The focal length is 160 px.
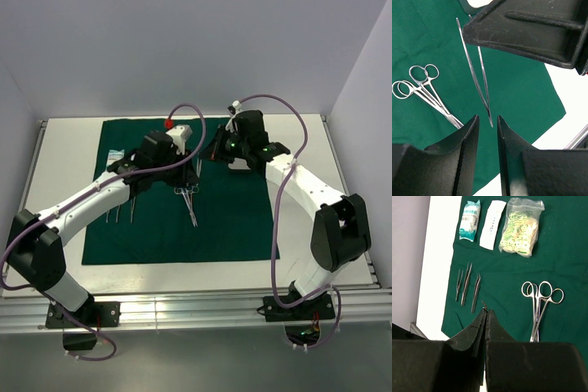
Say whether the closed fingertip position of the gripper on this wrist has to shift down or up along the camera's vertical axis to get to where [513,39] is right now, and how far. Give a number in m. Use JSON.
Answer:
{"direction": "up", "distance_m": 0.058}

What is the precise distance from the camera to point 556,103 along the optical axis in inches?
16.79

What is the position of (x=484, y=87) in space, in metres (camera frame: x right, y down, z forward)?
(-0.011, -0.023, 0.338)

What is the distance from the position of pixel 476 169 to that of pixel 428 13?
31.6 cm

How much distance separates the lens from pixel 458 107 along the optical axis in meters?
0.316

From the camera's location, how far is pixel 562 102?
1.435ft

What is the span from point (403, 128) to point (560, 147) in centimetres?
38.8

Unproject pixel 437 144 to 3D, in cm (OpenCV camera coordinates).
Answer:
(-2.7, 2.3, 8.0)

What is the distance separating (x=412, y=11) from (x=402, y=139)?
22.4 centimetres

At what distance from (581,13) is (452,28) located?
268 millimetres

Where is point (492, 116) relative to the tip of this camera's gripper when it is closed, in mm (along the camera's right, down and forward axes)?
(7, 22, 197)

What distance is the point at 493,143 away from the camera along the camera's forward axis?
34.7 cm

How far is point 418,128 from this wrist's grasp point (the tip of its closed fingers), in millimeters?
188

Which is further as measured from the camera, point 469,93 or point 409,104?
point 469,93

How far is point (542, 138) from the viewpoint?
407 mm

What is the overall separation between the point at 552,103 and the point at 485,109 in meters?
0.195

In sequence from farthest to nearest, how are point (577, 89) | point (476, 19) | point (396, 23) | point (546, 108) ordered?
1. point (577, 89)
2. point (546, 108)
3. point (396, 23)
4. point (476, 19)

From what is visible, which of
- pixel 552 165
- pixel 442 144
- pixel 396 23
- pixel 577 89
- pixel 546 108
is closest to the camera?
pixel 552 165

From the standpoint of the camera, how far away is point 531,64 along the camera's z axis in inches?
15.33

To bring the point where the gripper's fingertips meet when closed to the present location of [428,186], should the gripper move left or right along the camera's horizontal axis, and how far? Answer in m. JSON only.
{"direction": "left", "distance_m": 0.017}

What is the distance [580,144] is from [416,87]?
0.456 m

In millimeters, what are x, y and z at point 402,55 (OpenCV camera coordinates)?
(-150, -73, 275)

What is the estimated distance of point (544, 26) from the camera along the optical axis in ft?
0.324

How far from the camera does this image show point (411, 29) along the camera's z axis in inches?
11.03

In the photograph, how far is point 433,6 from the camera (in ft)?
0.967

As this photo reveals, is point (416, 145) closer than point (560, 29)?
No

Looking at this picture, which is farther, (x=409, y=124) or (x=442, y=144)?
(x=409, y=124)
